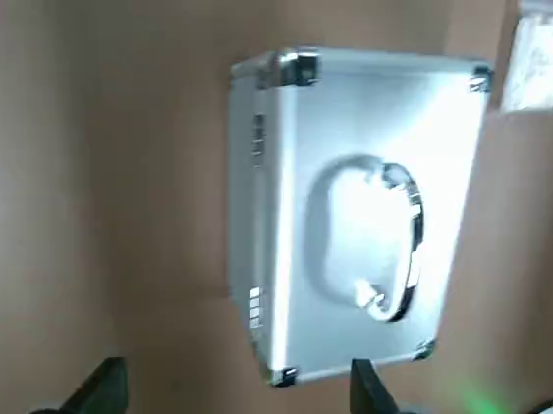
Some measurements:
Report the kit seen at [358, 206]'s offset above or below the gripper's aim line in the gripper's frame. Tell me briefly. The gripper should go 60 mm up.
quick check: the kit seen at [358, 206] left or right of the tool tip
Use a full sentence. The lateral correction needed for the kit seen at [358, 206] is to the right.
